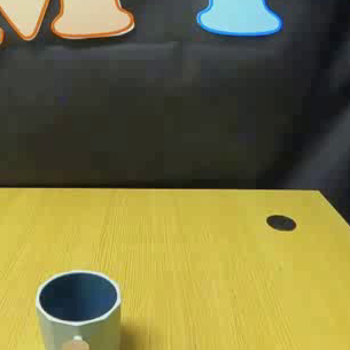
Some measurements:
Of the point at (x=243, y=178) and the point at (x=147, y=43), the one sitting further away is the point at (x=243, y=178).
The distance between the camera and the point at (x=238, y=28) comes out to 70.5 centimetres.
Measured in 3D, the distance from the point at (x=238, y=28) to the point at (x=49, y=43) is 38.3 centimetres.
